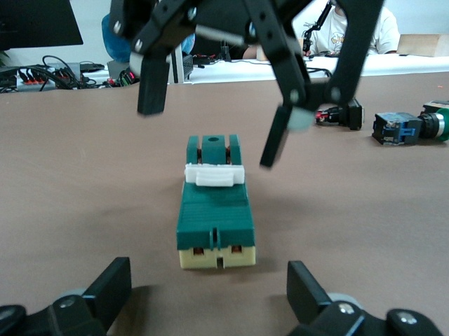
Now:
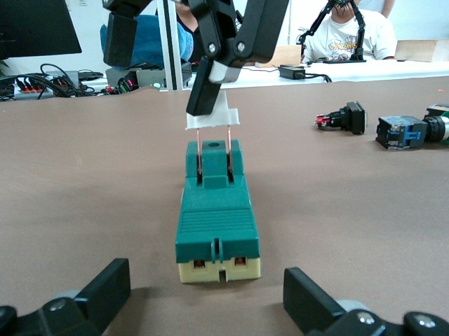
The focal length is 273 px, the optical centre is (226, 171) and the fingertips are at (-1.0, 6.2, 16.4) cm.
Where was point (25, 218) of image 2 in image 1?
[33, 209]
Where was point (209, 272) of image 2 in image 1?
[208, 259]
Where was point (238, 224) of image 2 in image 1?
[235, 214]
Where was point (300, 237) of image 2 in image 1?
[294, 228]
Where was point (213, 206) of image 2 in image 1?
[212, 197]
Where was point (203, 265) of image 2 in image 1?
[202, 252]
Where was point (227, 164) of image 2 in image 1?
[226, 158]
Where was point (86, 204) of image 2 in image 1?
[91, 196]
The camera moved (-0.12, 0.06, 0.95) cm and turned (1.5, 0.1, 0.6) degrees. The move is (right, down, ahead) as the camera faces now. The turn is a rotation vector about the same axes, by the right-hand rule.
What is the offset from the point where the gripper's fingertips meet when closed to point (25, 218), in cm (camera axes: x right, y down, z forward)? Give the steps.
In image 1: (33, 209)
Lens distortion: small
With the camera's turn undone = (33, 209) rotated by (-1.5, -0.1, -0.6) degrees = (32, 218)
Shift in x = 32 - 25 = 7 px, too small to triangulate
Depth by eye ≈ 20.9 cm
Right of the camera ≈ -15.6 cm
Down from the camera ≈ 3.7 cm
From the fingertips = (right, down, depth) - fingertips = (-15.6, 3.7, 20.9) - (-1.0, 6.2, 16.4) = (-14.6, -2.5, 4.5) cm
If I closed now, would that point be between the fingertips? no
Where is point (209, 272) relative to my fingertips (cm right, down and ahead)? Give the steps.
In image 1: (208, 259)
Lens distortion: small
With the camera's turn undone = (208, 259) rotated by (-1.5, -0.1, -0.6) degrees = (208, 267)
Shift in y = 267 - 272 = -5 px, too small to triangulate
Depth by eye ≈ 14.4 cm
Right of the camera = (x - centre x) × depth / focal length = (209 - 226) × 14.4 / 273 = -0.9 cm
Down from the camera = (y - centre y) × depth / focal length = (272 - 171) × 14.4 / 273 = 5.3 cm
From the fingertips = (right, down, depth) - fingertips = (-0.9, 5.3, 14.4) - (-1.0, 6.2, 16.4) = (0.1, -0.9, -2.0) cm
If I closed now, would that point be between the fingertips? yes
